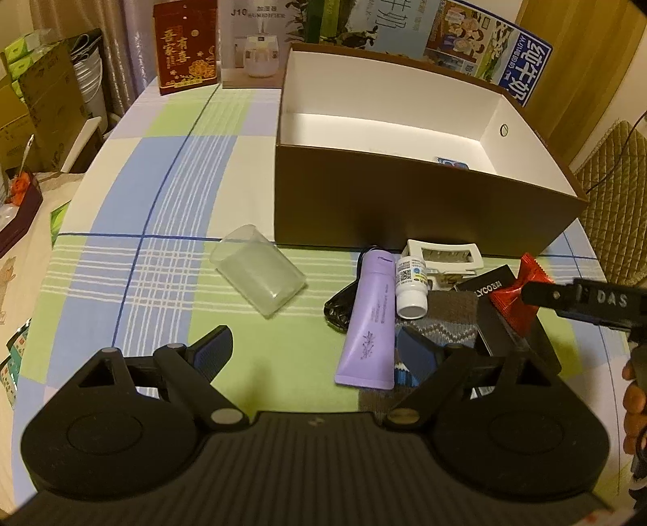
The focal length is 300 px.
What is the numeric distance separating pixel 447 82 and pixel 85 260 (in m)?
0.523

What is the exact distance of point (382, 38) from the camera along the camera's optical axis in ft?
1.256

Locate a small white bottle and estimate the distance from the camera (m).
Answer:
[411,283], 0.229 m

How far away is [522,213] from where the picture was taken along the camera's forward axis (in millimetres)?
247

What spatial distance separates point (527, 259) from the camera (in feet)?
0.777

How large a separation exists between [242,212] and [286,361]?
16.2 cm

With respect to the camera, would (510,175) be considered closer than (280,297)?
No

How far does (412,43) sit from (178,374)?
1.760 ft

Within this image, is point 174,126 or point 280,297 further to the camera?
point 174,126

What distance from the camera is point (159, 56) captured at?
1.190ft

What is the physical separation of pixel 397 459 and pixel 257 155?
14.39 inches

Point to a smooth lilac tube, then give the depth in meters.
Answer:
[374,320], 0.224 meters

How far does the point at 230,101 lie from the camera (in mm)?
424

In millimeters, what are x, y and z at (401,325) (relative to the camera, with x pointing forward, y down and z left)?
(237, 56, -71)

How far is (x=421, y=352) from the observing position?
109 millimetres

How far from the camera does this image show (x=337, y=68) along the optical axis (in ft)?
1.158

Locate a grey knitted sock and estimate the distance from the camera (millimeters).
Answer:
(453,320), 219 millimeters

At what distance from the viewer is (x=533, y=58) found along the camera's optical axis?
0.384 m

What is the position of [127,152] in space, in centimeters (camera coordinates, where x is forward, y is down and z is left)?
(34.1, -14.5, 26.2)

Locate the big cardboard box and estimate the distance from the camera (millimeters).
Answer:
(404, 211), 248 millimeters

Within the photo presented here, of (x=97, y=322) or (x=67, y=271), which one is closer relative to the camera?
(x=97, y=322)

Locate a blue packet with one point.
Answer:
[453,164]
